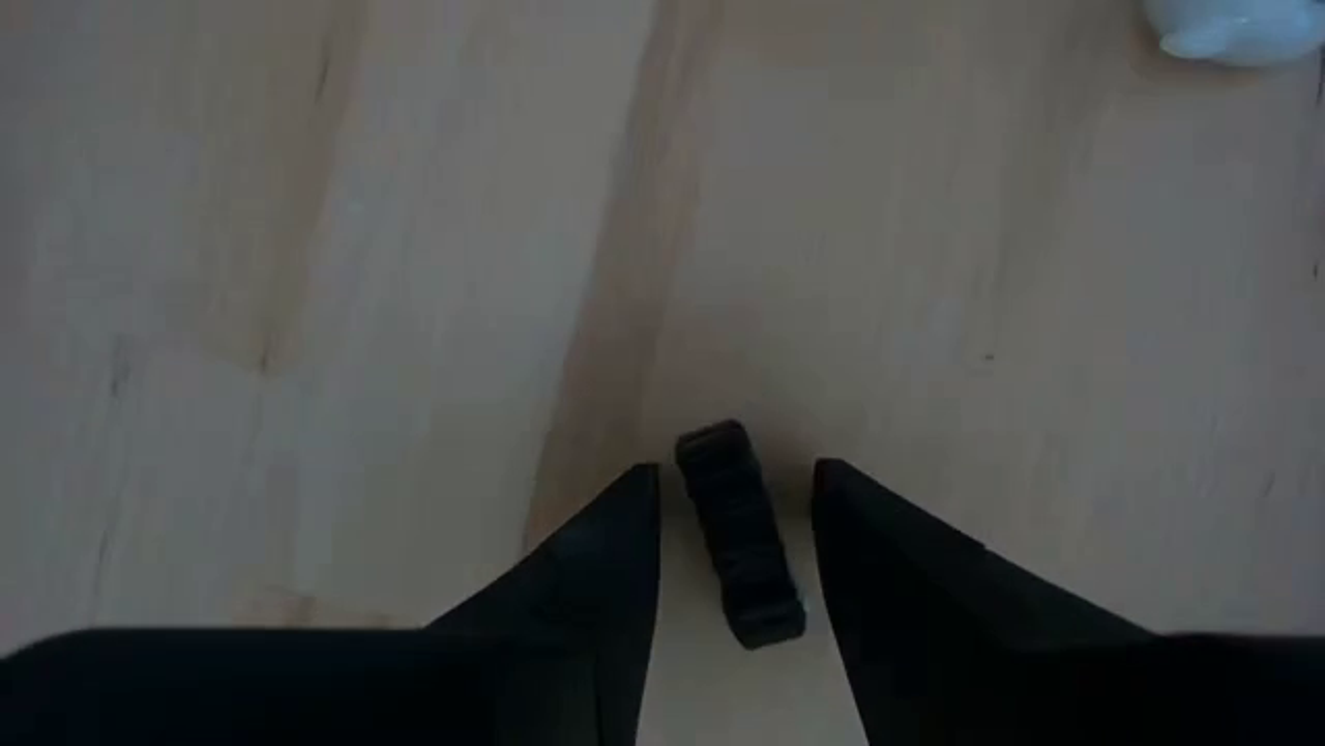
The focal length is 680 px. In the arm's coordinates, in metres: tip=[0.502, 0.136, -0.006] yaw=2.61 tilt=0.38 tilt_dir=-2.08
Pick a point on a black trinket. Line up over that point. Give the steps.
Black trinket: at (740, 537)
Spot straight below the gripper: (732, 490)
Gap right in the picture ≈ 0.001 m
Gap up in the picture ≈ -0.005 m
Picture right, in the arm's axes = (cos(yaw), sin(yaw)) = (cos(2.61), sin(2.61)) = (-0.862, 0.507)
Picture up, in the arm's axes = (-sin(yaw), cos(yaw)) = (-0.507, -0.862)
Move = gap right × picture right + gap up × picture up = 0.001 × (-0.862, 0.507) + (-0.005) × (-0.507, -0.862) = (0.002, 0.005) m
New position = tip + move = (0.502, 0.136) + (0.002, 0.005) = (0.504, 0.141) m
Length of the move = √(0.002² + 0.005²) = 0.005 m
Already lined up (within 0.02 m)? 0.005 < 0.02, so yes
